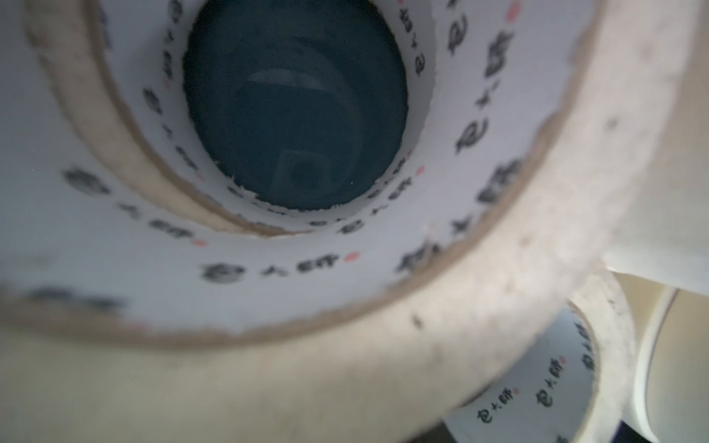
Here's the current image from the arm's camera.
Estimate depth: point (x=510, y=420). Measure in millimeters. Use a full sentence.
The range from the camera to point (x=510, y=420) is 106 mm.
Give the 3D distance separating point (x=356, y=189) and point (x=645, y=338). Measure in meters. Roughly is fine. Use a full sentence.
The actual distance between point (x=356, y=189) and point (x=645, y=338) is close to 0.14 m.
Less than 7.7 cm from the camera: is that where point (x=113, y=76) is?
yes
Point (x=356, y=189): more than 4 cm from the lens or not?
yes
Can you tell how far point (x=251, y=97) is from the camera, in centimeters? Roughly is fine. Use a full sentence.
Seen from the camera, point (x=251, y=97) lies at a depth of 8 cm.
